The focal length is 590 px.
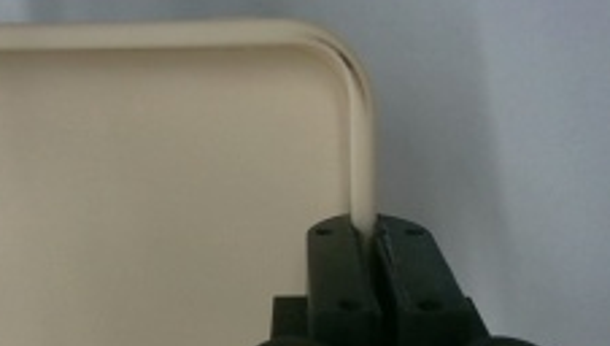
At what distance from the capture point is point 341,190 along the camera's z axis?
0.339 feet

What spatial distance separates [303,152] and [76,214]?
0.140 feet

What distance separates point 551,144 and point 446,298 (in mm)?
84

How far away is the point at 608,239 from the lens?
13.7cm

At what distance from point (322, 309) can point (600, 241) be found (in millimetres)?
95

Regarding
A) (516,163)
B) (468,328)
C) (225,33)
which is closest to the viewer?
(468,328)

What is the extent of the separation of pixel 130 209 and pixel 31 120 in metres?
0.023

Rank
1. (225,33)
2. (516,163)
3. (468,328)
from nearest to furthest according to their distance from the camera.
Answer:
(468,328), (225,33), (516,163)

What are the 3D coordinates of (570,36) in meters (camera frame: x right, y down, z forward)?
(0.064, -0.032, 0.142)

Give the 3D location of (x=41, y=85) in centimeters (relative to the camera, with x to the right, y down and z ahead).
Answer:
(-4.6, -1.5, 10.4)

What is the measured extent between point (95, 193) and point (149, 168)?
0.036 feet

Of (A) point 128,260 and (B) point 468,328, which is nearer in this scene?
(B) point 468,328

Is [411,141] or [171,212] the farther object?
[411,141]

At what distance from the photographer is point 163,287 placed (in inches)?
4.21

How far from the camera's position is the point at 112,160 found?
0.105 metres

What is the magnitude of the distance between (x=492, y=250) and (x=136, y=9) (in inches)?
4.95

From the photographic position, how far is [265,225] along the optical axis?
104 millimetres

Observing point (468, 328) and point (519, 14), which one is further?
point (519, 14)

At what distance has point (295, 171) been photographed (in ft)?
0.340

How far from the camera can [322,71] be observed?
10.3 centimetres

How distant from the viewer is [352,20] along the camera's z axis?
160 millimetres

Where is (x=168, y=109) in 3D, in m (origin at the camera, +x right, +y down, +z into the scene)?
(-0.024, -0.011, 0.104)

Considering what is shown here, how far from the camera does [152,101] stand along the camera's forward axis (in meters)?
0.103
